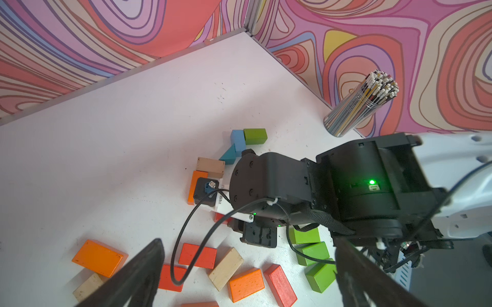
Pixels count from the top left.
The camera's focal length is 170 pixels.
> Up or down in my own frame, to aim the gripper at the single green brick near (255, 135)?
Down.
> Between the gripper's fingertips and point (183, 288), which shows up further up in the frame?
The gripper's fingertips.
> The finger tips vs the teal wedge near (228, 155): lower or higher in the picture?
Lower.
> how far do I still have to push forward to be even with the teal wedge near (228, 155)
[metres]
0.284 metres.
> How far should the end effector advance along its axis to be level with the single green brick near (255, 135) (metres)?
0.342 metres.
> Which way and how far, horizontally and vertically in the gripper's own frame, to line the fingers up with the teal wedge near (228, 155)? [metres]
Left by 0.041 metres, down by 0.099 metres.
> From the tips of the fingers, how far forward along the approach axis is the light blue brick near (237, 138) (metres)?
0.323 metres.
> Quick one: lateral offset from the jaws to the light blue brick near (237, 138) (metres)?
Left by 0.022 metres.
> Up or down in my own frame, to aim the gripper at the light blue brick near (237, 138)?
Down.
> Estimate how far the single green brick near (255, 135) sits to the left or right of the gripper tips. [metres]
Right by 0.022 metres.
